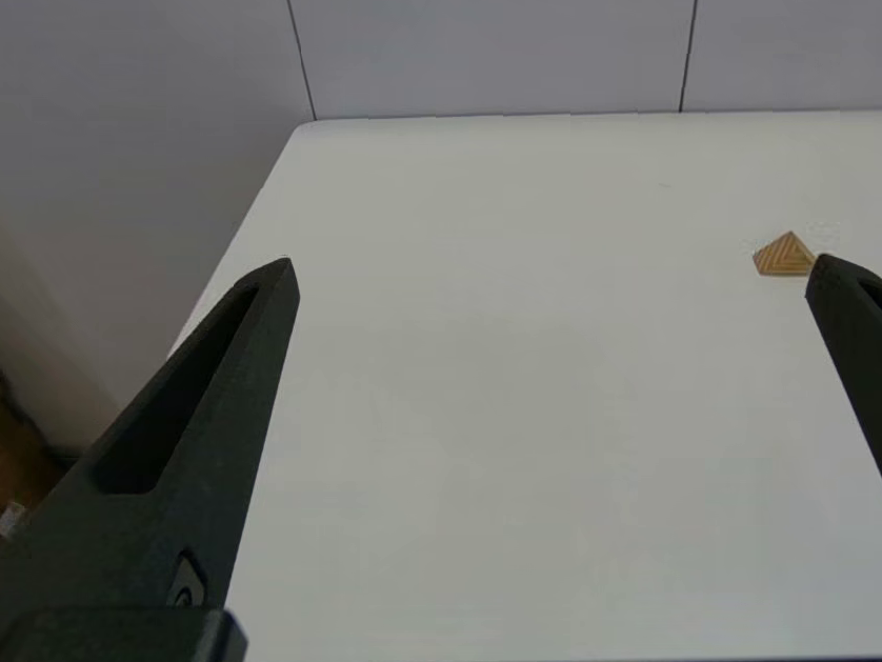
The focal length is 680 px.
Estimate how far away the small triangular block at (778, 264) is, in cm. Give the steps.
Physical size ≈ 3.7 cm
Endpoints: (763, 275), (805, 247)
Size in the image = sqrt((805 - 763)^2 + (275 - 247)^2) = 50 px
Distance = focal length * physical size / size in the image = 680 * 3.7 / 50 = 50.3 cm
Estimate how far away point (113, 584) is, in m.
0.060
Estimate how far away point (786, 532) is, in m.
0.351
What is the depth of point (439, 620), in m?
0.320
